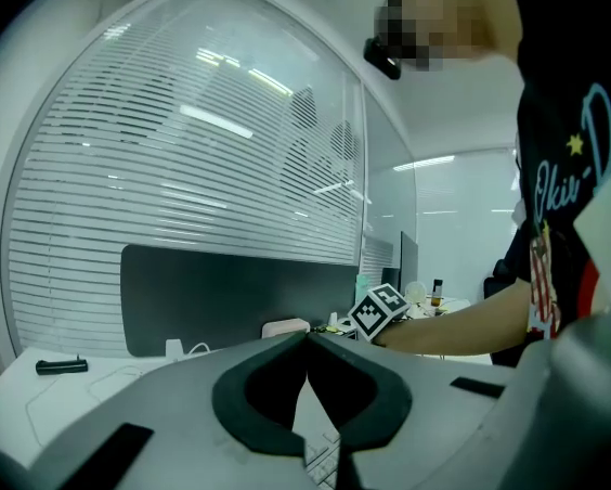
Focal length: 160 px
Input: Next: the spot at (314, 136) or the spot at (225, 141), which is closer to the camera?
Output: The spot at (225, 141)
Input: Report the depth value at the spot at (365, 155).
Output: Approx. 86cm
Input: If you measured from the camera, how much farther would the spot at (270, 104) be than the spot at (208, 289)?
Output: Approx. 18cm
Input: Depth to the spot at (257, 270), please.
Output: Approx. 40cm
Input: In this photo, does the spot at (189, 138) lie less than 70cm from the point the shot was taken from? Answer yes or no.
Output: Yes
